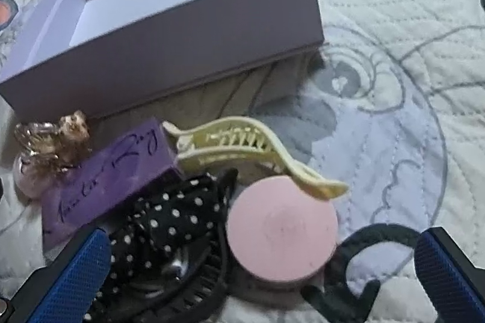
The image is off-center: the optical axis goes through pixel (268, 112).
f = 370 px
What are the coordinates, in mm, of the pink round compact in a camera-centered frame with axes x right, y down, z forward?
(8, 50, 158)

